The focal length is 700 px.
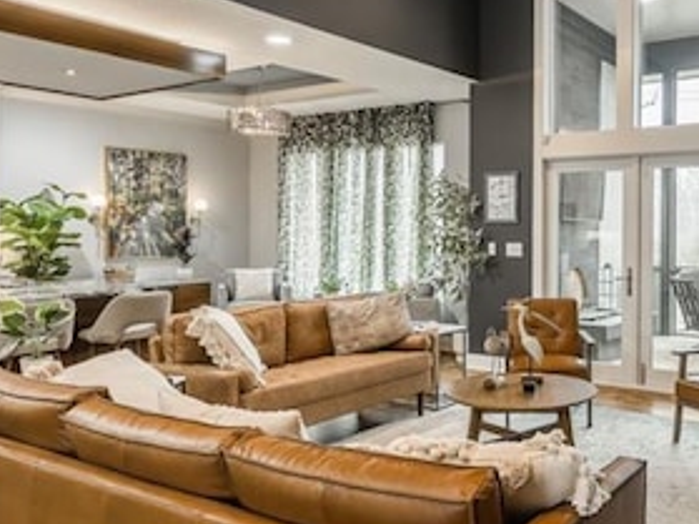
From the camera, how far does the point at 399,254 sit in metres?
8.35

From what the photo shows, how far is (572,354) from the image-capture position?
4.88 metres

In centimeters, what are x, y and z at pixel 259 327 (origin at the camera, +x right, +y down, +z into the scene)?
(-53, 41, 488)

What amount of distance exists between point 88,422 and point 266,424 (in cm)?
51

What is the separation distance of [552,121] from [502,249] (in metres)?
1.29

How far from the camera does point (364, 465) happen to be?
5.60 feet

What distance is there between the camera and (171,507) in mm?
1990

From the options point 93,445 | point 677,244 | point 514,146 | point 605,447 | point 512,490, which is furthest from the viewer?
point 514,146

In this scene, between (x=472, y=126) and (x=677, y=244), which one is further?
(x=472, y=126)

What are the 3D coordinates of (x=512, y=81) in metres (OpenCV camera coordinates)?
(1.53, -1.69, 6.31)

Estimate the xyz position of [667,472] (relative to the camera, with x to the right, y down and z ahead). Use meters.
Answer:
(1.76, 1.18, 3.67)

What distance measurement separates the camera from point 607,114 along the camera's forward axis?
577 cm

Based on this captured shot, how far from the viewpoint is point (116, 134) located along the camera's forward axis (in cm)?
924

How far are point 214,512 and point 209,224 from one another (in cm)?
840

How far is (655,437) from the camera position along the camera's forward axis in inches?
168

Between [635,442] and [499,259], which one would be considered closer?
[635,442]

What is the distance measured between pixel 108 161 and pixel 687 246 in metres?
6.79

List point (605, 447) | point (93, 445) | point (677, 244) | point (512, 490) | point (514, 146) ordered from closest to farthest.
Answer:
point (512, 490) → point (93, 445) → point (605, 447) → point (677, 244) → point (514, 146)

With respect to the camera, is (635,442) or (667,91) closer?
(635,442)

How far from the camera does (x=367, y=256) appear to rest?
866cm

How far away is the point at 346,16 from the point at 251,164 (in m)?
5.43

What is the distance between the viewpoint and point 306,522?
1.76 metres

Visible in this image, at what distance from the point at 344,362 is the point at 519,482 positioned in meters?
3.30
